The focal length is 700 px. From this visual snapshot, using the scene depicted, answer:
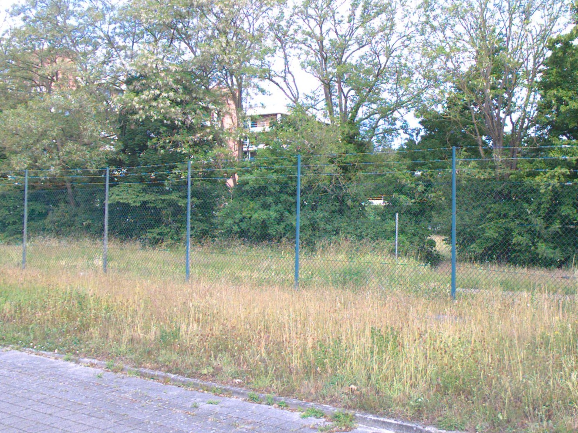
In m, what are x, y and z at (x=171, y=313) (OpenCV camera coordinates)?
(-1.42, 1.12, 8.63)

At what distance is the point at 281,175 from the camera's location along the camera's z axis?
1100 inches

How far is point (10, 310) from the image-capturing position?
31.2 ft

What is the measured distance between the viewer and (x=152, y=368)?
21.9ft

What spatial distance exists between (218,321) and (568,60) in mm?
17887

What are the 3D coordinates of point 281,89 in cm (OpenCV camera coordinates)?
(-30, -499, 2890)

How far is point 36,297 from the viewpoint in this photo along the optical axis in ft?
38.1

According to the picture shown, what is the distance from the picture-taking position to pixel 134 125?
98.2 ft

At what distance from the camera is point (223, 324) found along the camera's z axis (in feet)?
27.6

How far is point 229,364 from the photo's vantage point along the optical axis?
258 inches

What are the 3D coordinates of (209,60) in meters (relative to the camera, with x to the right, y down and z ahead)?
(-3.24, -6.06, 28.73)

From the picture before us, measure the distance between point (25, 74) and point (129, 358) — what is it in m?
36.0

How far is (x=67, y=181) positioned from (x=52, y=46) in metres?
6.52

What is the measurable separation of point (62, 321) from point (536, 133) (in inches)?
743

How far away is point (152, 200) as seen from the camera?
31.7m

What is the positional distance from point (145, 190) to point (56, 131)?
588cm

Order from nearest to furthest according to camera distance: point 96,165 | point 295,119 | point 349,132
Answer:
1. point 295,119
2. point 349,132
3. point 96,165

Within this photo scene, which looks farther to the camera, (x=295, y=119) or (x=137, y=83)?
(x=137, y=83)

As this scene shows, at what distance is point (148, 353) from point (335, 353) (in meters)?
2.05

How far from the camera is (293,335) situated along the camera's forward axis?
726cm

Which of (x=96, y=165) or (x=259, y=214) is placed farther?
(x=96, y=165)

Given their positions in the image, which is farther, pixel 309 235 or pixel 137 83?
pixel 137 83

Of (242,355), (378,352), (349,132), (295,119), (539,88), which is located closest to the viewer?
(378,352)
